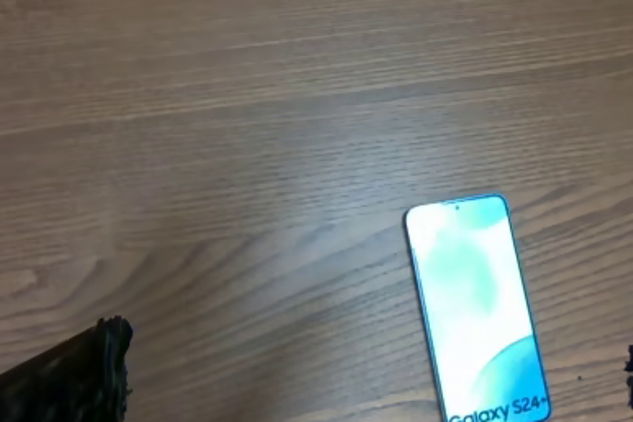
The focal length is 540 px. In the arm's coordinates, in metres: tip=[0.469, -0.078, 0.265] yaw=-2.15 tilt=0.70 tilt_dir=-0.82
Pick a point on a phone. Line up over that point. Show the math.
Phone: at (478, 316)
Spot straight below the gripper: (305, 305)
Offset right in the image ≈ 0.116 m
Offset up in the image ≈ -0.007 m
Image right, in the arm's axes = (cos(yaw), sin(yaw)) = (cos(-2.15), sin(-2.15)) = (-0.547, -0.837)
Image up, in the arm's axes = (-sin(yaw), cos(yaw)) = (0.837, -0.547)
Move = offset right × image right + offset up × image up = 0.116 × (-0.547, -0.837) + (-0.007) × (0.837, -0.547) = (-0.069, -0.093) m
Target = tip + move = (0.469, -0.078) + (-0.069, -0.093) = (0.400, -0.171) m
Length of the move = √((-0.069)² + (-0.093)²) = 0.116 m
Lined up to begin with (within 0.02 m)? 0.116 ≥ 0.02, so no
